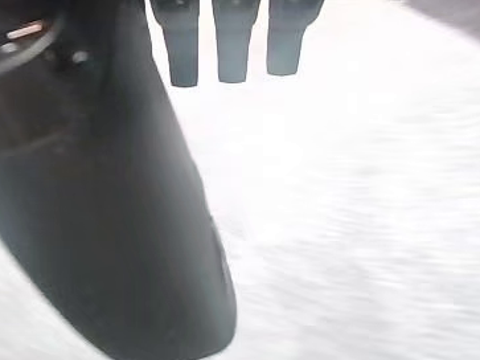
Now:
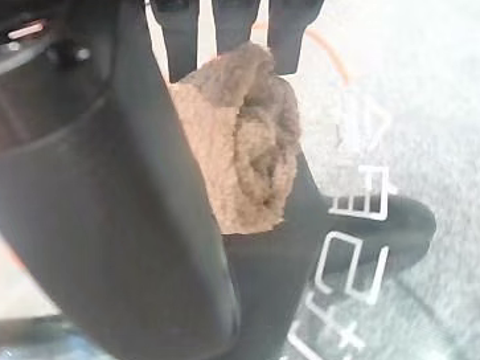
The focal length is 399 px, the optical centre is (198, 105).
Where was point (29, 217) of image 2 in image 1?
on the gripper
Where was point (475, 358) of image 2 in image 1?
out of view
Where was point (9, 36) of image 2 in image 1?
on the gripper
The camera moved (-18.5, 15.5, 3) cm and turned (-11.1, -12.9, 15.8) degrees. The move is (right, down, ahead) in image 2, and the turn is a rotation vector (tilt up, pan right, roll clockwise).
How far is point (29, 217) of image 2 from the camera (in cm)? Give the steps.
Match in image 1: it moves with the camera, so can't triangulate
Estimated depth ~ 6.7 cm
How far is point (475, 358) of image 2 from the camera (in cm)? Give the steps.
Match in image 1: out of view, so can't triangulate
Estimated depth ~ 37.3 cm
